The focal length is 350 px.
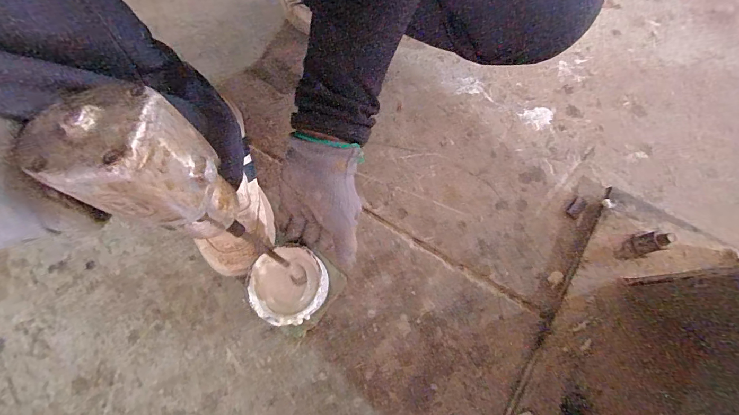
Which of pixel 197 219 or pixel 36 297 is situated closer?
pixel 197 219

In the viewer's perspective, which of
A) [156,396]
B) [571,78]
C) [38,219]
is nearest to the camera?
[38,219]

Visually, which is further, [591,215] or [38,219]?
[591,215]

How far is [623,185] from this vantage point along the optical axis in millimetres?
433

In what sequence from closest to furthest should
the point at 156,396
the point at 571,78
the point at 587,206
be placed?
the point at 156,396 → the point at 587,206 → the point at 571,78

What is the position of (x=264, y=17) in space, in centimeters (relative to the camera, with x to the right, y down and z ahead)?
(-15.8, -28.6, 52.1)

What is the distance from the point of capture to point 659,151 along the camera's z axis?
446 millimetres

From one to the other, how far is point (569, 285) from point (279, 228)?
330 millimetres

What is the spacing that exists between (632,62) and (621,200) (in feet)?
0.745

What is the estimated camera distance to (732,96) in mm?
466

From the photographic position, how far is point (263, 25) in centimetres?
51.8

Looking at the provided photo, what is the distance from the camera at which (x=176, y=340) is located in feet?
1.307

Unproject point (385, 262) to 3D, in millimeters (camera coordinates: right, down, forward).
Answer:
(19, 67, 417)

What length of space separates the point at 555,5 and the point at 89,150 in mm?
352

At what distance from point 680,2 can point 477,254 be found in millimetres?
504

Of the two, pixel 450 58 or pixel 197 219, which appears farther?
pixel 450 58

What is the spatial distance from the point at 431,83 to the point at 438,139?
89mm

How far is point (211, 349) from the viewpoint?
0.395m

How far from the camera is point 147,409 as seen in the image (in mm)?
378

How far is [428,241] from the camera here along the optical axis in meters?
0.425

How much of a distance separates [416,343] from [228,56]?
0.465m

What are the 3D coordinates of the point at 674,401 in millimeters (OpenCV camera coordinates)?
(290, 185, 330)

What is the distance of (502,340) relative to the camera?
0.386 metres
